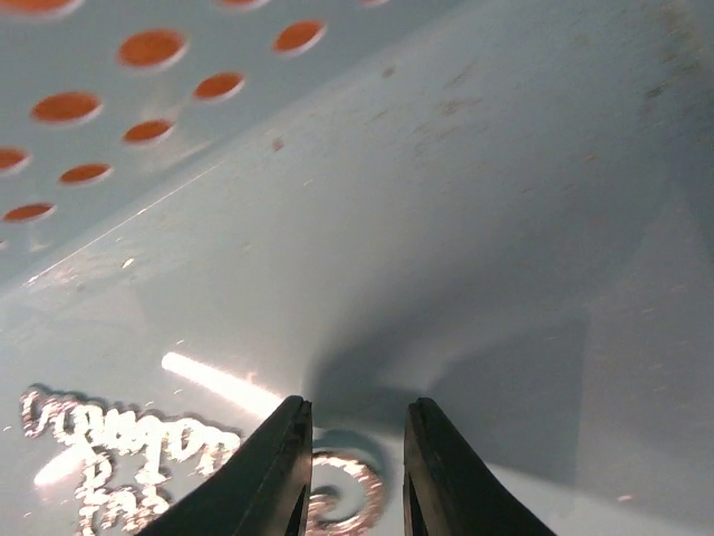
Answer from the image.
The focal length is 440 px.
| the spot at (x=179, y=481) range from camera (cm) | 11.2 |
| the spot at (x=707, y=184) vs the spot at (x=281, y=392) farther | spot at (x=281, y=392) |
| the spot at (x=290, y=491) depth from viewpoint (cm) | 7.6 |
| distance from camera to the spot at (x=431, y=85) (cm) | 8.3 |
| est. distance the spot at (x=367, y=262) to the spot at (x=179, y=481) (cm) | 7.7 |
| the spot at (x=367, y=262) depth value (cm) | 9.2 |
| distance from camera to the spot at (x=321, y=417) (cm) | 10.0 |
